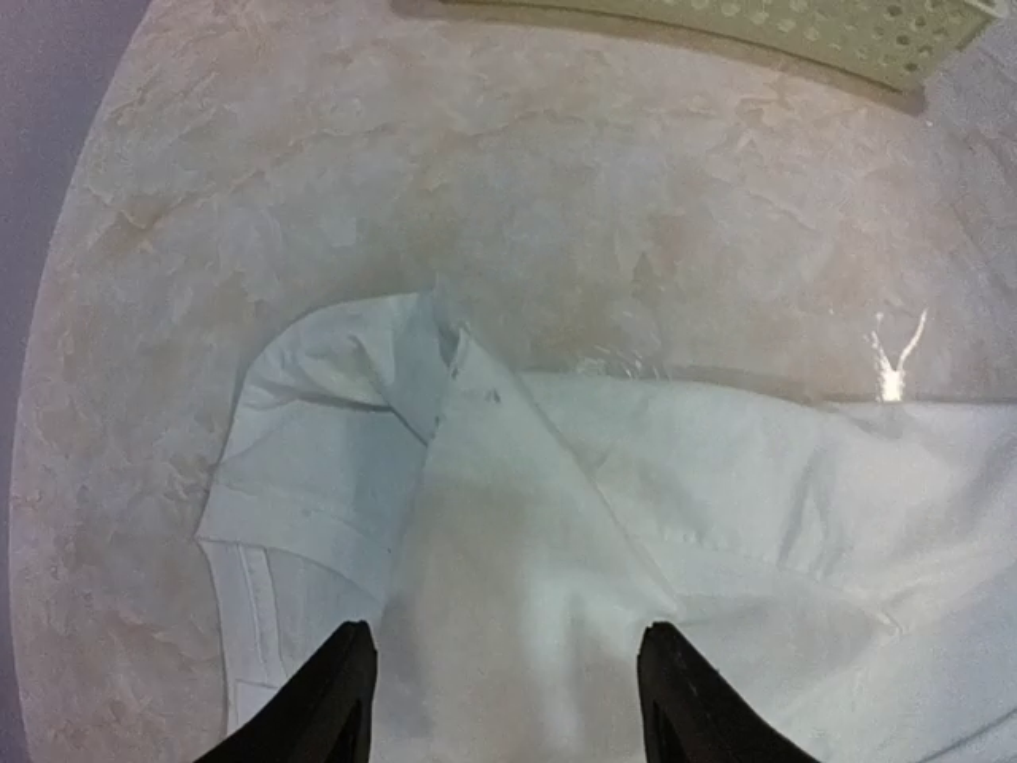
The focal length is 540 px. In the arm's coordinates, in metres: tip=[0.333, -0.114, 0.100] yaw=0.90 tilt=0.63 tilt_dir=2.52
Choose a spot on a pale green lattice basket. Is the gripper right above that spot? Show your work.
Pale green lattice basket: at (884, 40)
Where the gripper would land: (515, 575)
Error right in the image ≈ 0.182 m
Error up in the image ≈ 0.230 m
Image right, in the arm's axes = (cos(yaw), sin(yaw)) = (cos(0.90), sin(0.90)) = (0.622, 0.783)
Image up, in the arm's axes = (-sin(yaw), cos(yaw)) = (-0.783, 0.622)
Move = error right · image right + error up · image up = 0.182 · (0.622, 0.783) + 0.230 · (-0.783, 0.622) = (-0.067, 0.286) m
New position = tip + move = (0.333, -0.114) + (-0.067, 0.286) = (0.266, 0.172) m
Length of the move = √((-0.067)² + 0.286²) = 0.294 m
Lined up (within 0.02 m)? 0.294 ≥ 0.02, so no
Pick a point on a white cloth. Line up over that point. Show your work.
White cloth: at (510, 520)
Where the gripper would land: (515, 575)
Error right in the image ≈ -0.002 m
Error up in the image ≈ 0.019 m
Image right, in the arm's axes = (cos(yaw), sin(yaw)) = (cos(0.90), sin(0.90)) = (0.622, 0.783)
Image up, in the arm's axes = (-sin(yaw), cos(yaw)) = (-0.783, 0.622)
Move = error right · image right + error up · image up = -0.002 · (0.622, 0.783) + 0.019 · (-0.783, 0.622) = (-0.016, 0.010) m
New position = tip + move = (0.333, -0.114) + (-0.016, 0.010) = (0.317, -0.104) m
Length of the move = √((-0.016)² + 0.010²) = 0.019 m
Lined up to begin with (within 0.02 m)? 0.019 < 0.02, so yes
